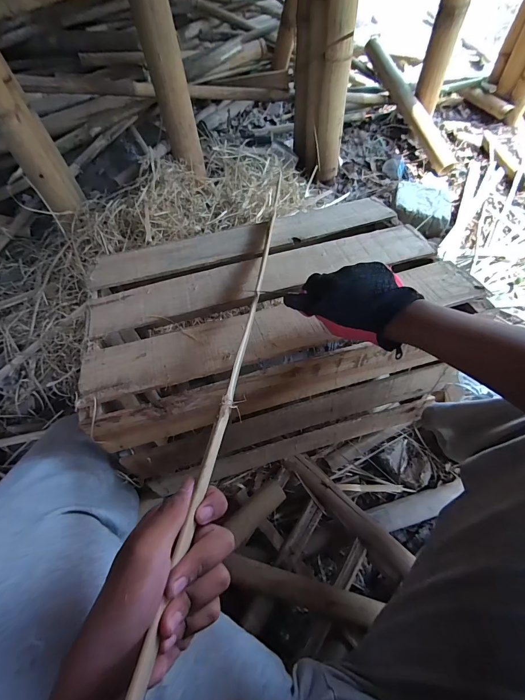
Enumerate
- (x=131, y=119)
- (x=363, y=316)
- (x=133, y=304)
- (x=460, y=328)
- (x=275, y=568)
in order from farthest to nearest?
(x=131, y=119) > (x=275, y=568) > (x=133, y=304) > (x=363, y=316) > (x=460, y=328)

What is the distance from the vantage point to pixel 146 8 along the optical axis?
31.55 inches

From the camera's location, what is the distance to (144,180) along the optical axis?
3.290 feet

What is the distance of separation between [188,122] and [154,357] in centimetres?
94.9

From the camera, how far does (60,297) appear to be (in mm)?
966

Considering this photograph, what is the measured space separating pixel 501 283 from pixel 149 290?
3.615ft

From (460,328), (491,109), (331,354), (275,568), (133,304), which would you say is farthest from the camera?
(491,109)

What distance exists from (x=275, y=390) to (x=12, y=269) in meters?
1.172

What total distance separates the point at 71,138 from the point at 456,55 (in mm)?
2240

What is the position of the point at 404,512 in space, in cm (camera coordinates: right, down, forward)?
(29.2, 33.4, 66.1)

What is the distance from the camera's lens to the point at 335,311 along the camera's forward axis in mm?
394

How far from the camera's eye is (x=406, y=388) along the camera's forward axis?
0.595 metres

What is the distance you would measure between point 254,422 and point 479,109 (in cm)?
196.5

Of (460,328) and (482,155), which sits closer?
(460,328)

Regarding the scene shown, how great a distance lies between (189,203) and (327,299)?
0.843m

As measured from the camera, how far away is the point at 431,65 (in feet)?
4.138

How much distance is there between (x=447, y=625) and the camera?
0.324 meters

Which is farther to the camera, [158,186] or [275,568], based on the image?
[158,186]

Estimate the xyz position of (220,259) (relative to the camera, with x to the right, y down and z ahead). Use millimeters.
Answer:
(-75, -162, 581)

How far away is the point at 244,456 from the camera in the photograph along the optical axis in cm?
62.7

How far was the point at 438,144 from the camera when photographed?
135.2 cm

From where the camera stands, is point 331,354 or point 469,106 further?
point 469,106

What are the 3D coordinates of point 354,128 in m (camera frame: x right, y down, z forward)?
(0.422, -1.022, 1.493)
